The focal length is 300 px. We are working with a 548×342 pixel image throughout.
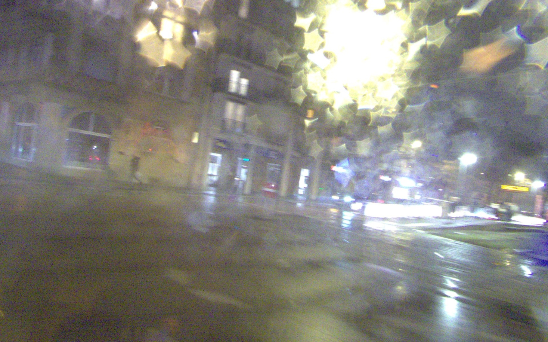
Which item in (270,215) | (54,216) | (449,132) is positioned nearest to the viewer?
(270,215)

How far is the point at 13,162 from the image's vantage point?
1786cm

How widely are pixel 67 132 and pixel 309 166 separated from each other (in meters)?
22.5

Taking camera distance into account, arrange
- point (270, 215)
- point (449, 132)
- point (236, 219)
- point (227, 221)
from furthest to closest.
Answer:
1. point (449, 132)
2. point (270, 215)
3. point (236, 219)
4. point (227, 221)

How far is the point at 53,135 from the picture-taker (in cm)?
1630

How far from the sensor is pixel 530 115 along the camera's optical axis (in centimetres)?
498

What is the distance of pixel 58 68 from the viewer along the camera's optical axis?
16079 millimetres

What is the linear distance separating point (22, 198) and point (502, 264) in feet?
36.8

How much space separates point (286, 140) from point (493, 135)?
56.9 m

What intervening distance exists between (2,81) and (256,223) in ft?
60.8

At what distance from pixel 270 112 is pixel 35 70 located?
51.6 feet

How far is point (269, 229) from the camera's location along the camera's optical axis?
35.3ft

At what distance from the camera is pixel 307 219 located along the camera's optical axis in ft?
37.6

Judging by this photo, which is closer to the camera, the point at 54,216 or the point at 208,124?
the point at 54,216

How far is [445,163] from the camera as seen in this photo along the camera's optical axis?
4396cm

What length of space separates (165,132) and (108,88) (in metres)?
4.06

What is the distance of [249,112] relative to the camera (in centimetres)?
2361

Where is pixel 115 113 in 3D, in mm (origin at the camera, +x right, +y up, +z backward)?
(-9610, 3365, -18014)

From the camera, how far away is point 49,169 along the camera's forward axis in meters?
16.3

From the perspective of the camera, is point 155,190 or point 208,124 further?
point 208,124

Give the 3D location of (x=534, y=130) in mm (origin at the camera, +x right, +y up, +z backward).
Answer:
(4165, 622, -4796)

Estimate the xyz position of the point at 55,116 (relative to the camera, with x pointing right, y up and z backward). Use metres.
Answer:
(-12.05, 2.87, -16.30)

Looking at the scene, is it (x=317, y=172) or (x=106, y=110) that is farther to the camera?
(x=317, y=172)
